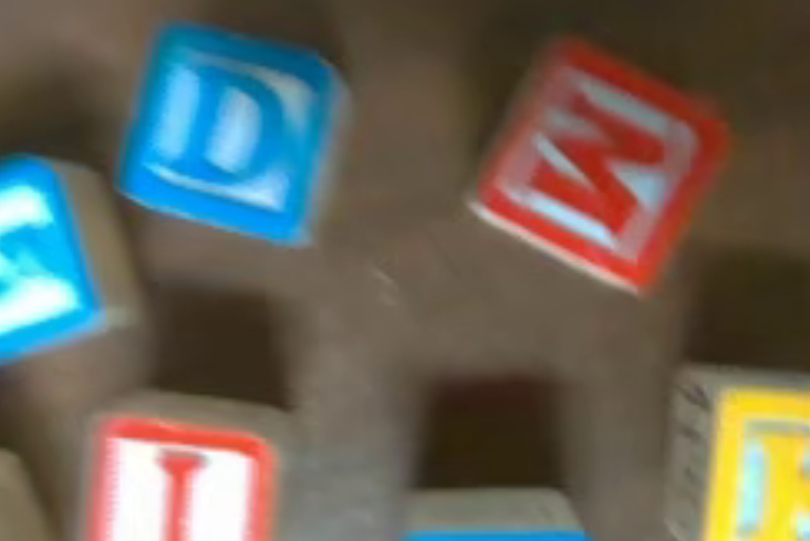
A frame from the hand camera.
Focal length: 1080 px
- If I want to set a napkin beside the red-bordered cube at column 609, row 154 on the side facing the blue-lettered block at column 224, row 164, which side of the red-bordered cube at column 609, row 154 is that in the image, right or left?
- left
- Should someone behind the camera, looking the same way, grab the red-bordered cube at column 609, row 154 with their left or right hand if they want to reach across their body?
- left
